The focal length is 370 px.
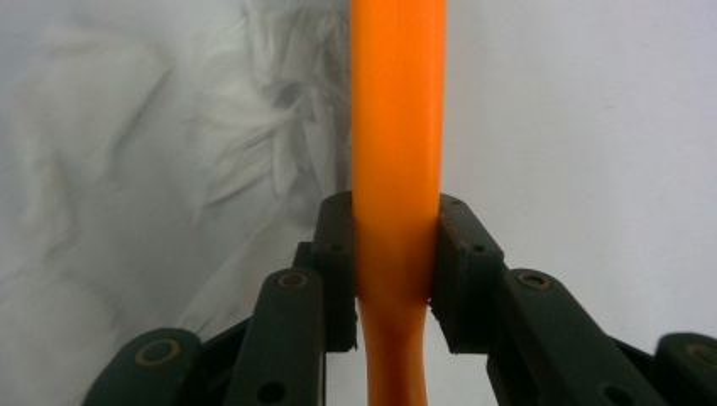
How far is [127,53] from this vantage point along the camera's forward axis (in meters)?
0.129

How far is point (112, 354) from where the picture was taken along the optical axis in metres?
0.140

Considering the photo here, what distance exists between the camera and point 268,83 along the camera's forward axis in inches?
5.48

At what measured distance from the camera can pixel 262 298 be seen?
0.066m

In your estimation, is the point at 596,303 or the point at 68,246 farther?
the point at 596,303

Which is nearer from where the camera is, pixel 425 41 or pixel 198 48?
pixel 425 41

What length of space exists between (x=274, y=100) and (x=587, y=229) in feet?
0.542

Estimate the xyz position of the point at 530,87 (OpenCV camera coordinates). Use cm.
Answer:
(8.0, -5.3, 16.9)

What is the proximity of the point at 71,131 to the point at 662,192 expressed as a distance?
10.76 inches

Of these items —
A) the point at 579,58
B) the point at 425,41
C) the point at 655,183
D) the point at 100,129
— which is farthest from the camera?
the point at 655,183

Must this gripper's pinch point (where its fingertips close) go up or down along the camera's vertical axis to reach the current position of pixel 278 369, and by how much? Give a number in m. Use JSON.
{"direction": "down", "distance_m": 0.016}

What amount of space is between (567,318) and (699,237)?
215 millimetres

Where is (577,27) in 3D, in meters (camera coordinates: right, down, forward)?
(0.103, -0.082, 0.171)

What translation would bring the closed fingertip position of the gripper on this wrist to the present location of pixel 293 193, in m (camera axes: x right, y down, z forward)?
(-0.035, -0.010, 0.037)

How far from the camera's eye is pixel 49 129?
0.418ft

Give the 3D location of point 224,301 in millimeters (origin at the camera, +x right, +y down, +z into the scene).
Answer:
(-53, 40, 146)

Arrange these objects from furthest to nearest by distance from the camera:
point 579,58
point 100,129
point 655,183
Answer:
point 655,183 → point 579,58 → point 100,129

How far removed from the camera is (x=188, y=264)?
144mm

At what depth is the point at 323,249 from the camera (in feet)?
0.251

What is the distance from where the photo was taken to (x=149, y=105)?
0.133 meters

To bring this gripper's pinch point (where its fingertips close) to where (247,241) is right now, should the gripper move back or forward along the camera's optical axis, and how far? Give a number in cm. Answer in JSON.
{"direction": "forward", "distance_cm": 3.5}

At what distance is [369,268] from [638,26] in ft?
0.623

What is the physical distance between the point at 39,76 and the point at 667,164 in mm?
283

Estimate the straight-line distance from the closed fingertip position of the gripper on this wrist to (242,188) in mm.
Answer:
63

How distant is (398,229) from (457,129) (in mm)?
90

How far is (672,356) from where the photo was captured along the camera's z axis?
2.19 inches
